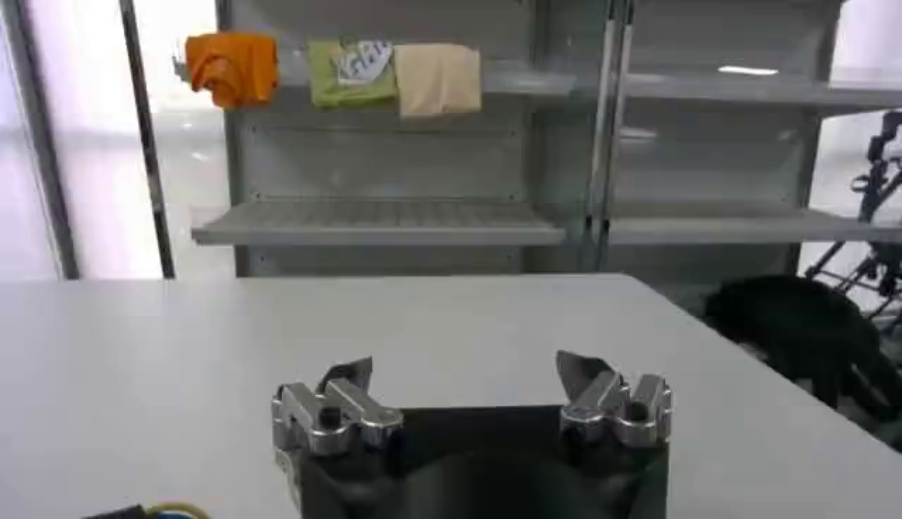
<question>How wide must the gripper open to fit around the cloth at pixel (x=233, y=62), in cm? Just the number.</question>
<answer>18.3</answer>
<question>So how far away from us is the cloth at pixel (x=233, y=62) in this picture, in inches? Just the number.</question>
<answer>39.0</answer>
